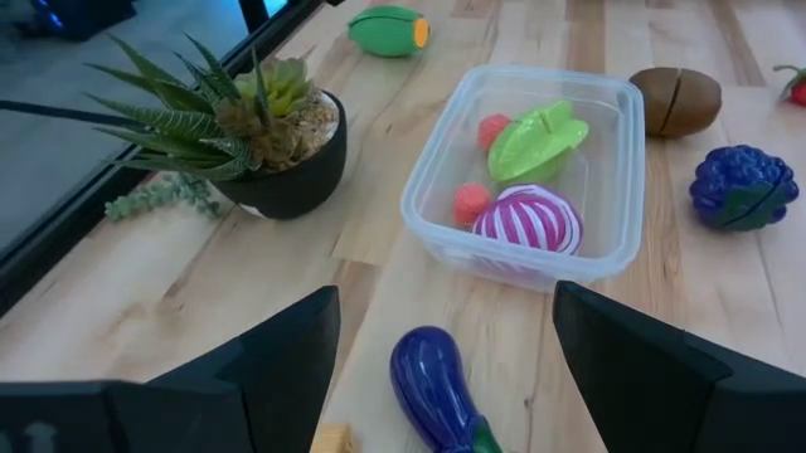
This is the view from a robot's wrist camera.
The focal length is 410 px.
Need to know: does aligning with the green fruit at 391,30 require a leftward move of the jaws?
yes
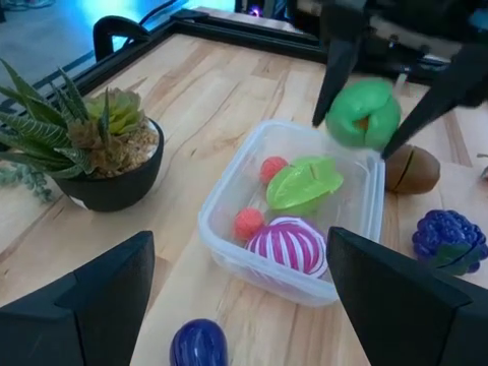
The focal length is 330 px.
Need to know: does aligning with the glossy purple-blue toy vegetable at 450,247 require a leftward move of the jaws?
no
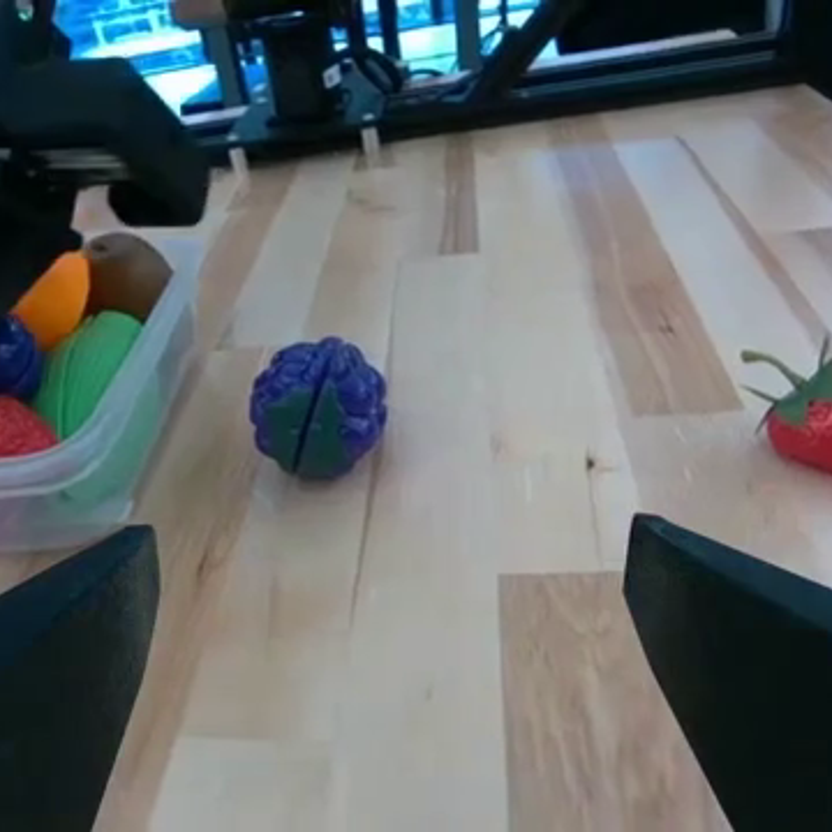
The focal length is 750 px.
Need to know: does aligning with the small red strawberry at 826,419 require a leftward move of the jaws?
no
